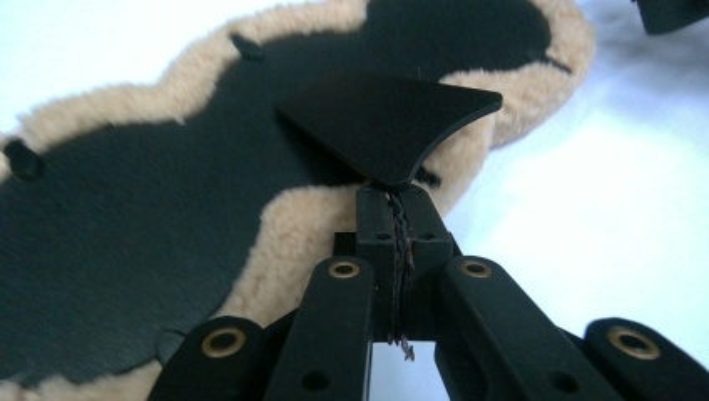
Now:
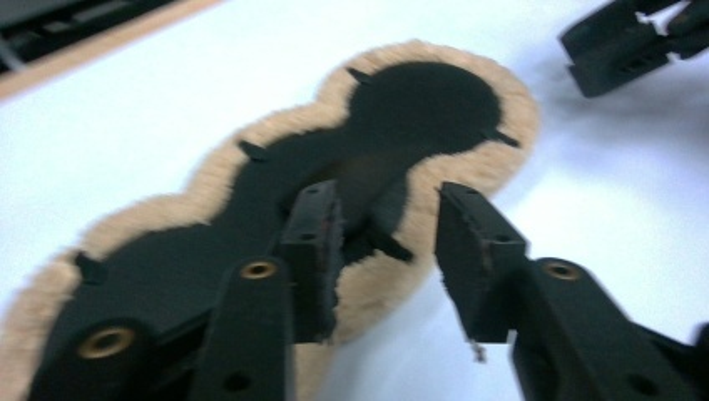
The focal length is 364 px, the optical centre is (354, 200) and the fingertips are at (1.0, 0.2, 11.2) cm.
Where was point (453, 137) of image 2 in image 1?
[492, 55]
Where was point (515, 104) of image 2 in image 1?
[568, 26]
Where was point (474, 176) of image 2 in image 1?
[516, 99]
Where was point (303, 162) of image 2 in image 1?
[307, 66]
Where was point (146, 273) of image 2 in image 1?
[99, 172]
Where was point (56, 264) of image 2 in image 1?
out of view
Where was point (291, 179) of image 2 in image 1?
[291, 83]
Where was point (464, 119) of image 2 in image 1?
[505, 37]
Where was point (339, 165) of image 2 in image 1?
[352, 73]
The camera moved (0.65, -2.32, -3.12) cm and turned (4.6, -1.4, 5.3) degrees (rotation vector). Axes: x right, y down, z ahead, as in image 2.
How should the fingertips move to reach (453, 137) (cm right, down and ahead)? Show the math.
In image 1: (492, 55)
Lens distortion: small
Corrected for the turn = (492, 55) rotated by (-4.6, 1.4, -5.3) degrees = (486, 75)
Parallax in y = 75 − 137 = -62 px
Pixels from centre = 75 − 200 = -125 px
Depth = (focal length × move down − pixels from centre × move ahead) ÷ parallax = (364 × (-2.32) − (-125) × (-3.12)) ÷ (-62) = (-844.48 − 390) ÷ (-62) = -1234.48 ÷ (-62) = 19.9 cm
Right of the camera = (x − centre x) × depth ÷ focal length = (453 − 354) × 19.9 ÷ 364 = 5.4 cm
Down from the camera = (y − centre y) × depth ÷ focal length = (137 − 200) × 19.9 ÷ 364 = -3.4 cm
Offset = (right, down, depth) − fingertips = (5.4, -3.4, 19.9) − (1.0, 0.2, 11.2) = (4.4, -3.6, 8.7) cm
Between the fingers? no
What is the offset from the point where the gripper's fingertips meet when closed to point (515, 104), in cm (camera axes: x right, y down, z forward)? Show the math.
In image 1: (568, 26)
Lens distortion: small
Corrected for the turn = (568, 26) rotated by (-4.6, 1.4, -5.3) degrees = (557, 40)
Parallax in y = 40 − 104 = -64 px
Pixels from centre = 40 − 200 = -160 px
Depth = (focal length × move down − pixels from centre × move ahead) ÷ parallax = (364 × (-2.32) − (-160) × (-3.12)) ÷ (-64) = (-844.48 − 499.2) ÷ (-64) = -1343.68 ÷ (-64) = 21.0 cm
Right of the camera = (x − centre x) × depth ÷ focal length = (515 − 354) × 21.0 ÷ 364 = 9.3 cm
Down from the camera = (y − centre y) × depth ÷ focal length = (104 − 200) × 21.0 ÷ 364 = -5.5 cm
Offset = (right, down, depth) − fingertips = (9.3, -5.5, 21.0) − (1.0, 0.2, 11.2) = (8.3, -5.7, 9.8) cm
Between the fingers? no
